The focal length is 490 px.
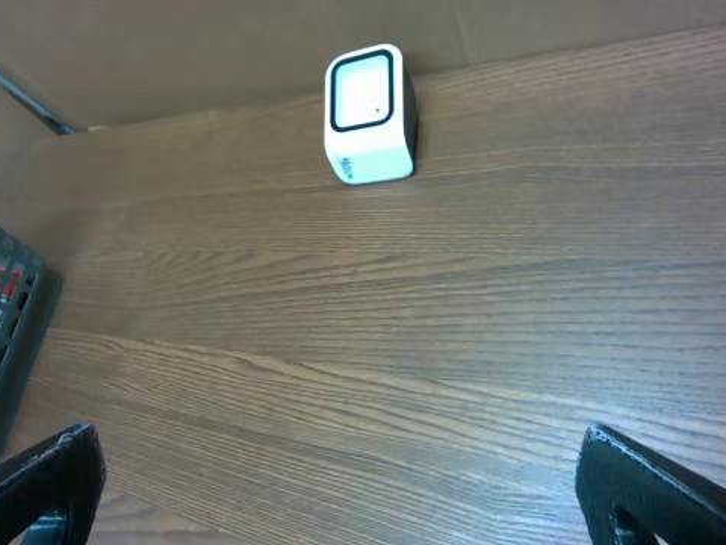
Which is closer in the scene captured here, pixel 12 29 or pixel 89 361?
pixel 89 361

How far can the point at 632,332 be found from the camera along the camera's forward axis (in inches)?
15.13

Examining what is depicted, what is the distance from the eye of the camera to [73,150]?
0.874 m

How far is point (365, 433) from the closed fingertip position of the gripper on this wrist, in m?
0.346

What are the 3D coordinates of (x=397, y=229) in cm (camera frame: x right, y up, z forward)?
(3.5, 4.5, 51.4)

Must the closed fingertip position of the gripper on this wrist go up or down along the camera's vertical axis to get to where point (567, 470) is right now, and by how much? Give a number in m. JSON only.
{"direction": "down", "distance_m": 0.107}

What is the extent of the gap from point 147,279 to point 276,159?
0.230 m

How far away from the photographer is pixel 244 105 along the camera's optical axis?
72.5cm

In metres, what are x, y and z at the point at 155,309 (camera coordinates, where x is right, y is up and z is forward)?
(-0.258, -0.046, 0.595)

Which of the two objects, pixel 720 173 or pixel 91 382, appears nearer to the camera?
pixel 720 173

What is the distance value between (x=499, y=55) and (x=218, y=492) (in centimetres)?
55.0

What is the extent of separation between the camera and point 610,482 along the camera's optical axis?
3.37 inches

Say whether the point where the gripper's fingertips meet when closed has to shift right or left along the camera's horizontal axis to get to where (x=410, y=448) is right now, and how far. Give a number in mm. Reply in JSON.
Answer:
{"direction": "right", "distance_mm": 44}

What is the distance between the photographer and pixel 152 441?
1.655ft

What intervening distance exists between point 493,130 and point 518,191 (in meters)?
0.086

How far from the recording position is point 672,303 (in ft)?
1.258

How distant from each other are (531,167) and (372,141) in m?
0.158

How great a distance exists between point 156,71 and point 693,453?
805 mm

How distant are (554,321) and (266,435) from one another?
276 mm

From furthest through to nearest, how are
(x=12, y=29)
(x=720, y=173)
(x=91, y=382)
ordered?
1. (x=12, y=29)
2. (x=91, y=382)
3. (x=720, y=173)

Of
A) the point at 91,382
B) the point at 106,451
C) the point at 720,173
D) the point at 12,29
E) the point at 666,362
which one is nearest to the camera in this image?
the point at 666,362

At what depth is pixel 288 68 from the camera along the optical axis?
0.667m

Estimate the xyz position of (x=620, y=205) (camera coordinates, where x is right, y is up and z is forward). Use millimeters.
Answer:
(223, 59, 435)

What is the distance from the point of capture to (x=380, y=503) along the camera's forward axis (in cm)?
39.3

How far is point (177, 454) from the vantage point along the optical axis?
48.5 cm

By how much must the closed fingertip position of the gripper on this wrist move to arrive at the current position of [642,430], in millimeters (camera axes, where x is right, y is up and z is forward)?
(200, -76, 257)

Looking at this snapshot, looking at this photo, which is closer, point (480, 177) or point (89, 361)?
point (480, 177)
